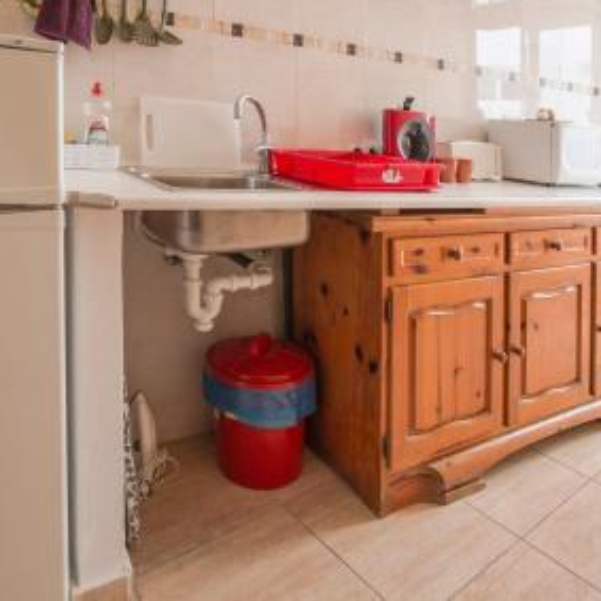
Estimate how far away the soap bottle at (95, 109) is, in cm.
165.1
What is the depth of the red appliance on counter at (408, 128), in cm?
209.6
